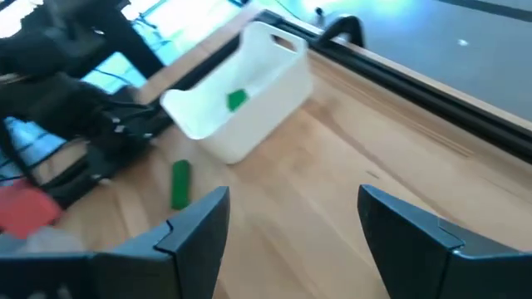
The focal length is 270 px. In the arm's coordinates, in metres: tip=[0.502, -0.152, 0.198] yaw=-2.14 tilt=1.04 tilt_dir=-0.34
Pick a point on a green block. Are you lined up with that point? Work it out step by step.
Green block: pixel (237, 96)
Where the gripper would land, going straight down: (358, 284)
Gap right in the picture ≈ -0.128 m
Gap up in the picture ≈ 0.267 m
Picture right, in the arm's axes = (cos(yaw), sin(yaw)) = (cos(-2.14), sin(-2.14)) = (-0.539, -0.842)
Picture up, in the arm's axes = (-sin(yaw), cos(yaw)) = (0.842, -0.539)
Move = gap right × picture right + gap up × picture up = -0.128 × (-0.539, -0.842) + 0.267 × (0.842, -0.539) = (0.294, -0.036) m
New position = tip + move = (0.502, -0.152) + (0.294, -0.036) = (0.796, -0.188) m
Length of the move = √(0.294² + (-0.036)²) = 0.296 m
Lined up (within 0.02 m)? 0.296 ≥ 0.02, so no
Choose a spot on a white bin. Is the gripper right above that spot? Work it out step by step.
White bin: pixel (264, 70)
Where the gripper would land, going straight down: (358, 284)
Gap right in the picture ≈ -0.094 m
Gap up in the picture ≈ 0.347 m
Picture right, in the arm's axes = (cos(yaw), sin(yaw)) = (cos(-2.14), sin(-2.14)) = (-0.539, -0.842)
Picture up, in the arm's axes = (-sin(yaw), cos(yaw)) = (0.842, -0.539)
Move = gap right × picture right + gap up × picture up = -0.094 × (-0.539, -0.842) + 0.347 × (0.842, -0.539) = (0.343, -0.108) m
New position = tip + move = (0.502, -0.152) + (0.343, -0.108) = (0.845, -0.260) m
Length of the move = √(0.343² + (-0.108)²) = 0.360 m
Lined up (within 0.02 m)? 0.360 ≥ 0.02, so no
